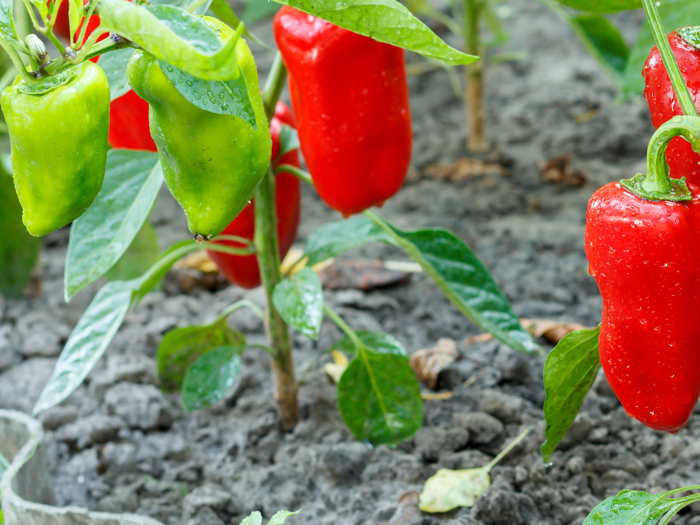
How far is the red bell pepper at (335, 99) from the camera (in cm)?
144.0
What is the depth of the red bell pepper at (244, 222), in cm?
154.4
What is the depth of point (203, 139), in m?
1.247
